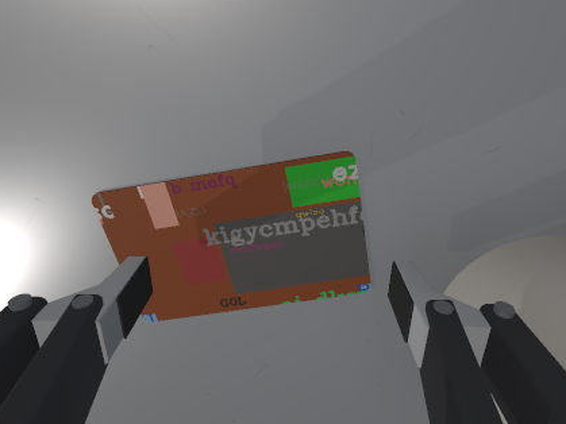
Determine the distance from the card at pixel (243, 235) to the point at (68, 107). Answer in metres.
0.065 m.
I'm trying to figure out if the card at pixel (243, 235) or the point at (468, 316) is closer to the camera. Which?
The point at (468, 316).
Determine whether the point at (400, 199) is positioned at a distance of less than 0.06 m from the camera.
No.
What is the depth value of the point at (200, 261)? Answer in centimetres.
12.7 cm.
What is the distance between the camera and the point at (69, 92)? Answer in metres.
0.103 m.
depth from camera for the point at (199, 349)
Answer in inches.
5.8 in.
